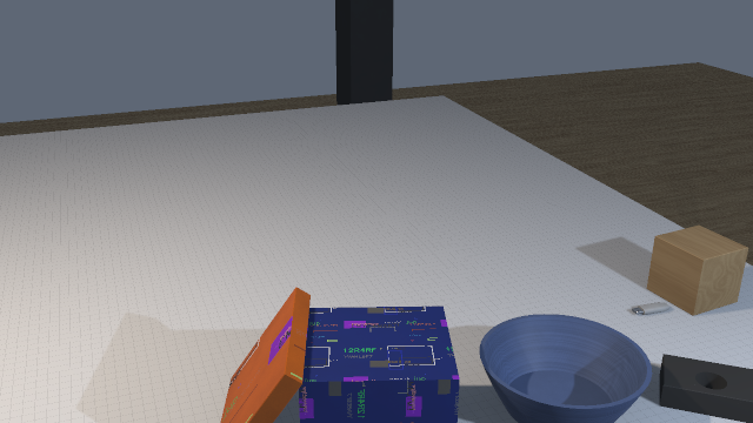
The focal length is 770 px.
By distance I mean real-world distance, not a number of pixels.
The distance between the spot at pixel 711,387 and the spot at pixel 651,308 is 119 mm.
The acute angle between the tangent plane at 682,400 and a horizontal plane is 90 degrees.
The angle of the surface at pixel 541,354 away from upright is 28 degrees.
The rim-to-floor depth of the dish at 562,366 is 38 mm.
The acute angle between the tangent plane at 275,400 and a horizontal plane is 89 degrees.
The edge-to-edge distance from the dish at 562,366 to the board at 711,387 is 22 mm.
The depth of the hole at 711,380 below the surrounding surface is 12 mm.
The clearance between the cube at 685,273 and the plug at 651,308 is 10 mm.
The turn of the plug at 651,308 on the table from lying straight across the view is 17 degrees.
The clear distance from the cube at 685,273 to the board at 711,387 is 103 mm.
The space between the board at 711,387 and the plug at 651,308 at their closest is 88 mm.
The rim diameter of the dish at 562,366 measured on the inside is 115 mm.
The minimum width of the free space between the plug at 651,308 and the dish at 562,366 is 106 mm.
